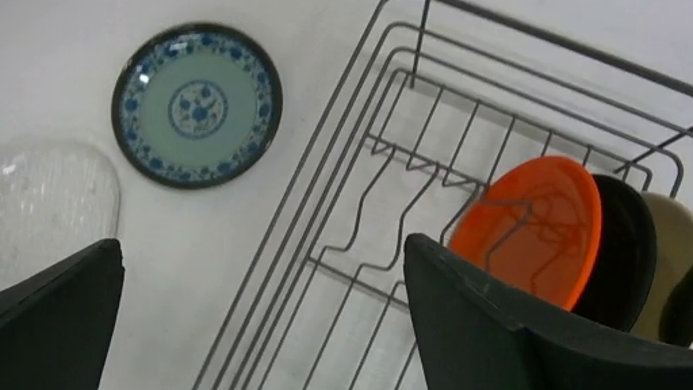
> I'm curious how wide the teal-patterned plate located at (195,110) is.
About 14.7 centimetres.
> The teal-patterned plate located at (195,110) or the orange plate located at (544,255): which one is nearer the camera?
The orange plate.
